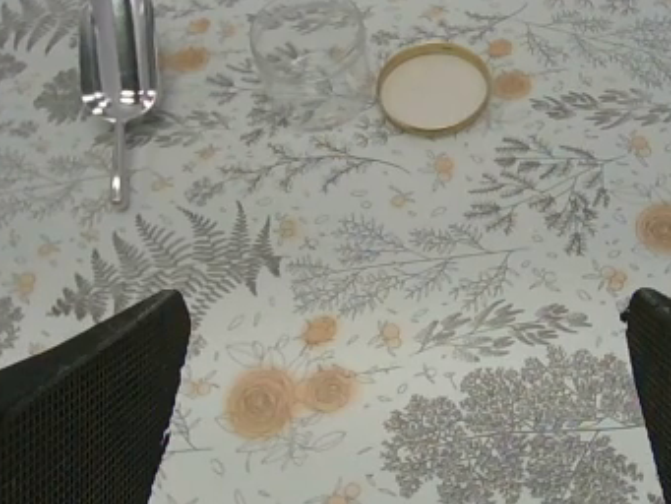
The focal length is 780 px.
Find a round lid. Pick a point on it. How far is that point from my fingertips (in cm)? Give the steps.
Where the fingertips would meet: at (404, 305), depth ≈ 14.9 cm
Round lid: at (433, 87), depth ≈ 58.3 cm
Forward = object depth - fingertip depth = 58.3 - 14.9 = 43.4 cm
Right of the fingertips ≈ 1.8 cm
Down from the fingertips ≈ -10.8 cm
Distance = √(forward² + right² + down²) = √(43.4² + 1.8² + (-10.8)²) = 44.8 cm
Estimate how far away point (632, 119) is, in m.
0.555
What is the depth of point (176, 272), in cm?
51.8
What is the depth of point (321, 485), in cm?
43.4
